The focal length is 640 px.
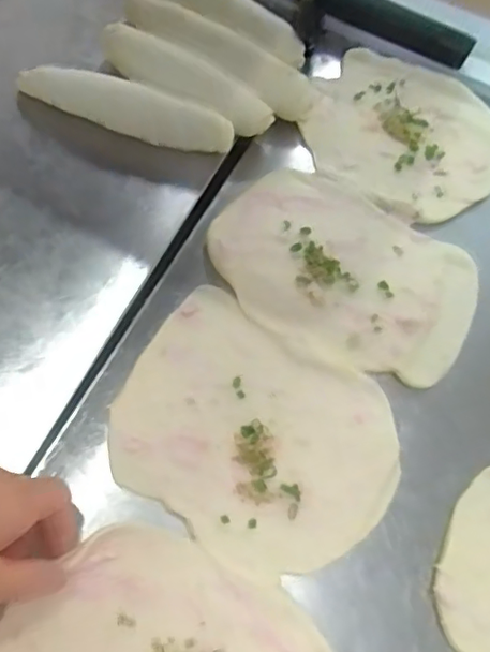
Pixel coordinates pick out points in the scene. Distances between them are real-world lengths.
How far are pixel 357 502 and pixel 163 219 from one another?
0.226 m

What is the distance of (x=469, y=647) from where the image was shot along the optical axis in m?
0.363

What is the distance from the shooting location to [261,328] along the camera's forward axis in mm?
419

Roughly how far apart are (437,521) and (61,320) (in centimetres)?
26.0

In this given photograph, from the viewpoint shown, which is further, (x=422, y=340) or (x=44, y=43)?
(x=44, y=43)

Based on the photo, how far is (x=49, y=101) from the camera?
18.41 inches

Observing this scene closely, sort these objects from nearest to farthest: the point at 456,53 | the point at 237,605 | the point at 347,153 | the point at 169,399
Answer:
the point at 237,605 → the point at 169,399 → the point at 347,153 → the point at 456,53

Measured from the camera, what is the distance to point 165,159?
46.8 cm

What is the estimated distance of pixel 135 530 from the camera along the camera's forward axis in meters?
0.348

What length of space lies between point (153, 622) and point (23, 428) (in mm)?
135

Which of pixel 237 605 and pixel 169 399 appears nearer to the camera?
pixel 237 605

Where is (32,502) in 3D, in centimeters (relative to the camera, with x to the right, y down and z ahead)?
(-10.4, 8.6, 29.7)

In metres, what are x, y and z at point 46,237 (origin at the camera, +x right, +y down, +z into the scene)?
(-0.140, -0.062, 0.431)

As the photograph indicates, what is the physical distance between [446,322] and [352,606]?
0.618ft

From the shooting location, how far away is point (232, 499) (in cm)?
36.7

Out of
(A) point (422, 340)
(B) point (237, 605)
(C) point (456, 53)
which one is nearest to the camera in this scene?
(B) point (237, 605)

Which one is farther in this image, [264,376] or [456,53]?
[456,53]

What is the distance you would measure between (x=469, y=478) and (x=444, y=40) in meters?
0.347

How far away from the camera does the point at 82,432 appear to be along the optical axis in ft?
1.227

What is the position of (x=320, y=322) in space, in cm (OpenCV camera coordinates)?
(4.7, -0.2, 42.8)

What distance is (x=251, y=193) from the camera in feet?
1.536

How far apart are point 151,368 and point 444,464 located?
187 millimetres

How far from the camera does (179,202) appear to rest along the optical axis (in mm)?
456
